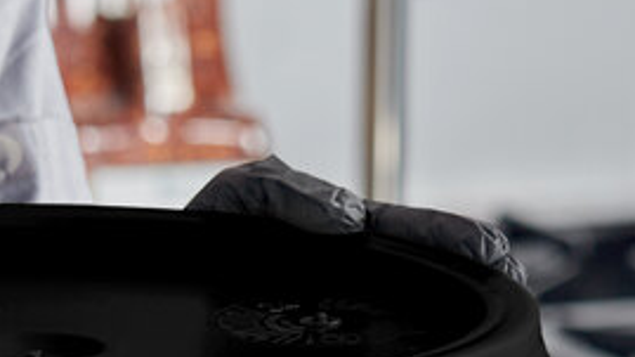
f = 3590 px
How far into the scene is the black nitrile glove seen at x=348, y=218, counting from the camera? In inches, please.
48.0
